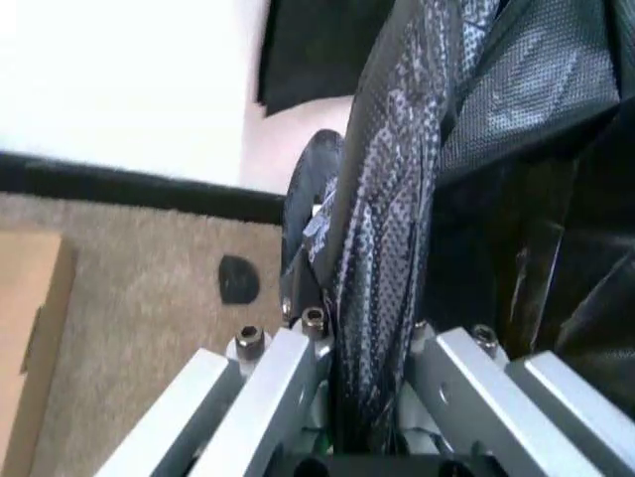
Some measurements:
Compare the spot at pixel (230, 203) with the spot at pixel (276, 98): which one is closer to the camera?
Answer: spot at pixel (276, 98)
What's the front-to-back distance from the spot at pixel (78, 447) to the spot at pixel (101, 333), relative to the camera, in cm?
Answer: 5.2
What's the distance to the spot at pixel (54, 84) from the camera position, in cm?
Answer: 32.7
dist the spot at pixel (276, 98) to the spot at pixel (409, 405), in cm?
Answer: 27.3
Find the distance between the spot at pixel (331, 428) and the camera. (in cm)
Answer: 9.8
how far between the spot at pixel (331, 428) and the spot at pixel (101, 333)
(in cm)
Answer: 38.3
